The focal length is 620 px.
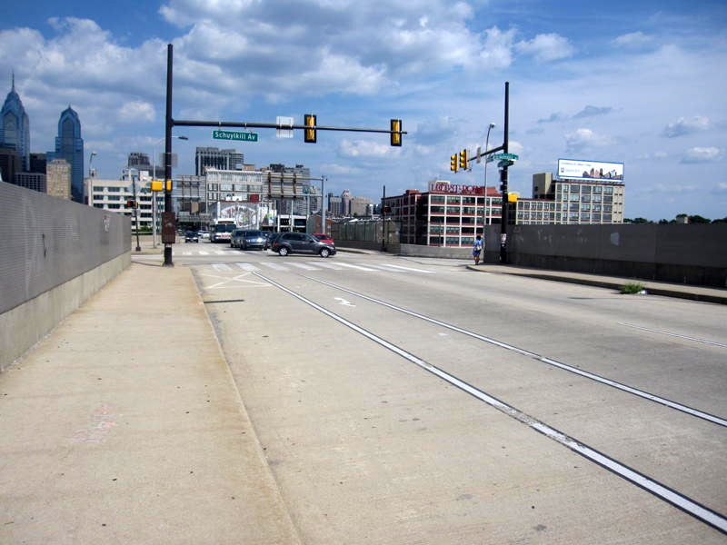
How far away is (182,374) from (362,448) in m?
3.37

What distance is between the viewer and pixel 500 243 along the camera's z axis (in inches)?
1395

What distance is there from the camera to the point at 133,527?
3984 millimetres

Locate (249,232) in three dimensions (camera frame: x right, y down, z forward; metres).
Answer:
(-9.65, -3.42, 52.44)

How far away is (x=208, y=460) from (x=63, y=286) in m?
8.08

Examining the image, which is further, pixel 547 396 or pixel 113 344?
pixel 113 344

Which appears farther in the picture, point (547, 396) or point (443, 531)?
point (547, 396)

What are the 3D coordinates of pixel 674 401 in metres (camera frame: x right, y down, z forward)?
(3.58, 1.49, 7.13)

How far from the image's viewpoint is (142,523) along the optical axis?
4035 mm

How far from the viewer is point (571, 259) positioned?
28672 mm

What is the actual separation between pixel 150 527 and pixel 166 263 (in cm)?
2591

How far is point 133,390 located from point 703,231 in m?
20.3

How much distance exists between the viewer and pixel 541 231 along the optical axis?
31.2 m

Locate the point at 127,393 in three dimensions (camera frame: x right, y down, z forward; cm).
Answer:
(-269, 138, 706)

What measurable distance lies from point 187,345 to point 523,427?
586cm

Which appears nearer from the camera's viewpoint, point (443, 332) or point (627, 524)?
point (627, 524)

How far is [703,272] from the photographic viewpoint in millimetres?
21453

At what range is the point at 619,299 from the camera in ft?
60.6

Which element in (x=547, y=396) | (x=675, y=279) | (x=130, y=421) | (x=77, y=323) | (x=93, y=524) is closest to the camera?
(x=93, y=524)

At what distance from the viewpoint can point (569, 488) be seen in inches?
189

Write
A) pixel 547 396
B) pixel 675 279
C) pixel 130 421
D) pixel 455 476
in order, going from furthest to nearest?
pixel 675 279 > pixel 547 396 > pixel 130 421 > pixel 455 476

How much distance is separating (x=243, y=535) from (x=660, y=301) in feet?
56.3

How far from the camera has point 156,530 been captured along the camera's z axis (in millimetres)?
3951
